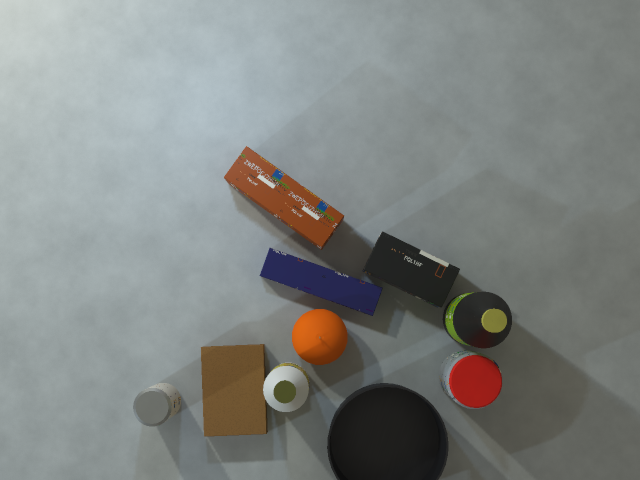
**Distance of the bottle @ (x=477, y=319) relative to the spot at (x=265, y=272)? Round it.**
Close to 1 ft.

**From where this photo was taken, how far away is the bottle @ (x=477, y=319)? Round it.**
6 ft.

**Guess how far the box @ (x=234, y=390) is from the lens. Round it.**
Estimated at 6 ft.

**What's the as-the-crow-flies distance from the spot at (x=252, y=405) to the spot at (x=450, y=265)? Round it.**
1 ft

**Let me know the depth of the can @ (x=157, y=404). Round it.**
6 ft from the camera.

